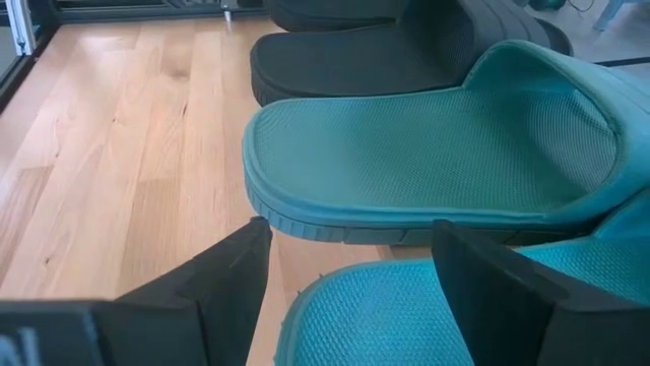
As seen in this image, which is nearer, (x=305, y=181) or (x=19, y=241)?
(x=305, y=181)

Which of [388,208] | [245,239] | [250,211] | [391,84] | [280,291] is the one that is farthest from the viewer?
[250,211]

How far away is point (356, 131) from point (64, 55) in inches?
23.61

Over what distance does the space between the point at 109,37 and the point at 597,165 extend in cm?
70.4

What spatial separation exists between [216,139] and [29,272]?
22.2 cm

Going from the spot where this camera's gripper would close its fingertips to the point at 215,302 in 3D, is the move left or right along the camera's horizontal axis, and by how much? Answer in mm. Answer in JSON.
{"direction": "left", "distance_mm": 32}

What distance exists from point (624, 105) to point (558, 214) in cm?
4.8

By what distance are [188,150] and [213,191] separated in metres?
0.07

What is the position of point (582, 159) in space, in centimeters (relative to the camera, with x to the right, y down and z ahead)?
(11.6, -1.0, 14.8)

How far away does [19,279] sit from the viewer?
0.29 m

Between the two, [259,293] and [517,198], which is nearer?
[259,293]

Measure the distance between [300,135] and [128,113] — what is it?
15.11 inches

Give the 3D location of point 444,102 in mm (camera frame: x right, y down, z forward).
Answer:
(68, -45, 186)

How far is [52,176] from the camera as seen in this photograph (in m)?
0.37

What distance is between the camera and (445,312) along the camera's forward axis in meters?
0.12

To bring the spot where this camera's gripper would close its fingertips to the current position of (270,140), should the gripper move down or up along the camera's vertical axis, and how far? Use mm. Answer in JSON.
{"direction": "up", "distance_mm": 38}

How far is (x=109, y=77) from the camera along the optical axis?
498 millimetres

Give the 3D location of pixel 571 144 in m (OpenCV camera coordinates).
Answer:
(0.116, -0.018, 0.154)

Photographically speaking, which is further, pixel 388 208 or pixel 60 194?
pixel 60 194

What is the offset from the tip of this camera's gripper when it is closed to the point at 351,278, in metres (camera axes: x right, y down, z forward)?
(0.000, 0.018, 0.018)

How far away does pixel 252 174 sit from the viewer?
5.75 inches

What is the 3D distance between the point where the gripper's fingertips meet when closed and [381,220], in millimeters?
30

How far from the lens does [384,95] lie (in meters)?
0.19

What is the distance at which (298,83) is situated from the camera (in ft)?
0.65

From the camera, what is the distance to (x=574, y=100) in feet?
0.53

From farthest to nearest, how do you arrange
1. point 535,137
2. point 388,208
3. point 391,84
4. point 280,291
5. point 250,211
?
point 250,211 > point 280,291 > point 391,84 > point 535,137 > point 388,208

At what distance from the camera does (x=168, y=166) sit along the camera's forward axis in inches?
15.15
